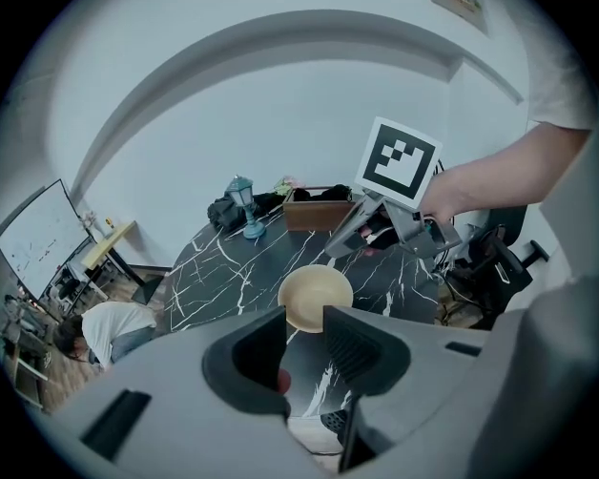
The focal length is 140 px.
From the camera's viewpoint, the closer of the spot at x=173, y=258 and the spot at x=278, y=244 is the spot at x=278, y=244.
The spot at x=352, y=110 has a depth from the camera of 48 cm.
In this image, the depth of the spot at x=195, y=162 is roughly 64 cm.
Along the camera's viewing axis, the spot at x=421, y=287 is 24 cm out.
The estimated depth of the spot at x=206, y=124 from the camera is 52 cm.
